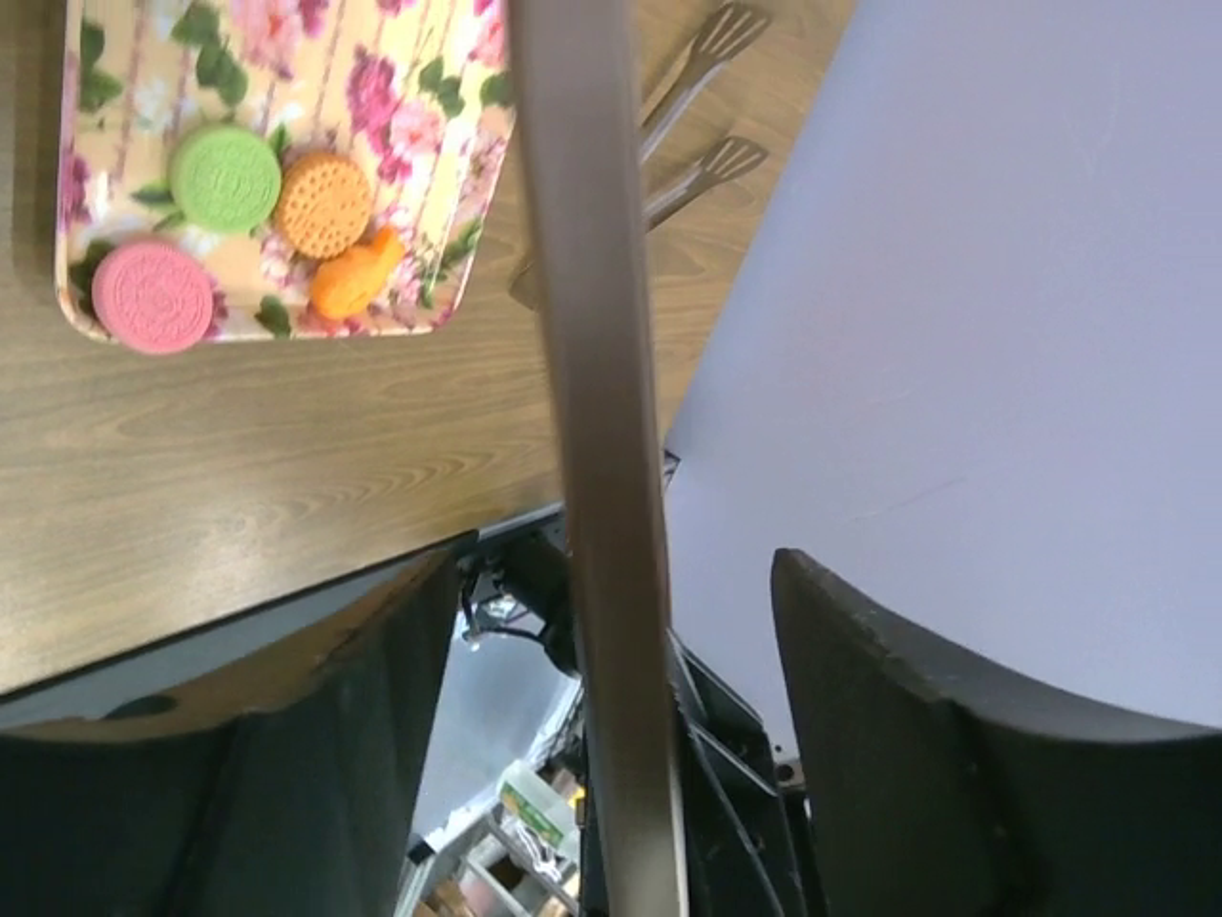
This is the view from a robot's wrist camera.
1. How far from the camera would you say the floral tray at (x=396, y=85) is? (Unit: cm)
35.1 cm
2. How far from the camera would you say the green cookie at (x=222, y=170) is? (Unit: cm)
30.0 cm
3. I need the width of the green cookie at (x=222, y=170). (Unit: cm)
4.3 cm
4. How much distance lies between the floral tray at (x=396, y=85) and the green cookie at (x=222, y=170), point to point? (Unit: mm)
97 mm
